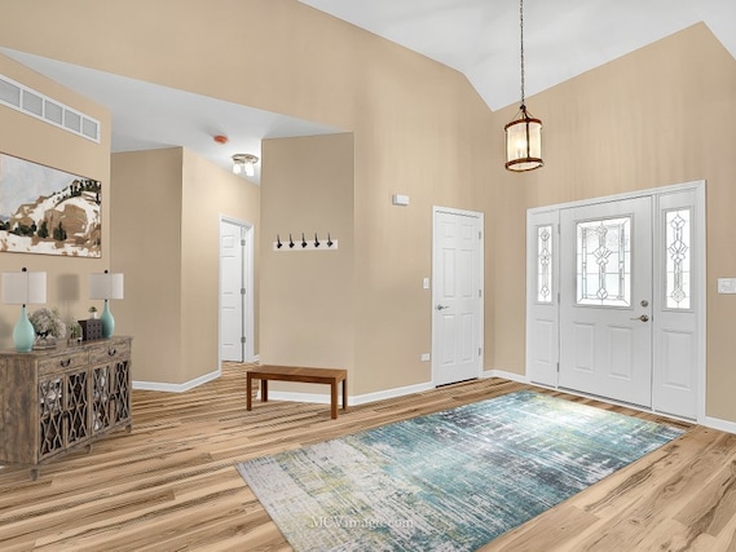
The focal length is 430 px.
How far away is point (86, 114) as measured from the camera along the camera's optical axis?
360 centimetres

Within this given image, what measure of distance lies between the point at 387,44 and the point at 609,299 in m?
3.63

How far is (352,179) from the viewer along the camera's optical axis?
14.7 feet

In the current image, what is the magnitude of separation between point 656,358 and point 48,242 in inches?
213

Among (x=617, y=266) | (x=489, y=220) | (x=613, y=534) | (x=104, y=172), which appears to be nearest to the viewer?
(x=613, y=534)

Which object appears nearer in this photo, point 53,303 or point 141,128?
point 53,303

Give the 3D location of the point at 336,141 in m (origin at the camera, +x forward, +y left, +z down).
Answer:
(4.53, 0.32, -1.40)

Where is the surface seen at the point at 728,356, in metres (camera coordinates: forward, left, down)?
(3.75, -3.07, 0.68)

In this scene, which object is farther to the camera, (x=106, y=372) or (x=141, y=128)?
(x=141, y=128)

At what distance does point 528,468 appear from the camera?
2.99 m

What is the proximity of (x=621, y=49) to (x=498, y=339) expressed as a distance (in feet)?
11.5

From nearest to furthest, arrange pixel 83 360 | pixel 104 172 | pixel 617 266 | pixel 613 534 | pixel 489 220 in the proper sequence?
pixel 613 534 < pixel 83 360 < pixel 104 172 < pixel 617 266 < pixel 489 220

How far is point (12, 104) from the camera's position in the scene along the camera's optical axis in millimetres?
2990

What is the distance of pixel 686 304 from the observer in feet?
13.2

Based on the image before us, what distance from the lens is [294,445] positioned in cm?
337

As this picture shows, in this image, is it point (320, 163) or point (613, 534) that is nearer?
point (613, 534)

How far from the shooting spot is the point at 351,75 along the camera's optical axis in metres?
4.47

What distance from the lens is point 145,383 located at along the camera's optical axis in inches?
198

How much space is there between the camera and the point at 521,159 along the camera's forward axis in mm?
3323

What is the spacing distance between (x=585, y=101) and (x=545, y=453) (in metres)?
3.77

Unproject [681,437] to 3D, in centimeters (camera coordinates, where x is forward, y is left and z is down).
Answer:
(360, -256, 132)

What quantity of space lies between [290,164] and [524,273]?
311 cm

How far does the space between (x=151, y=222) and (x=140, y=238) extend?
0.77 ft
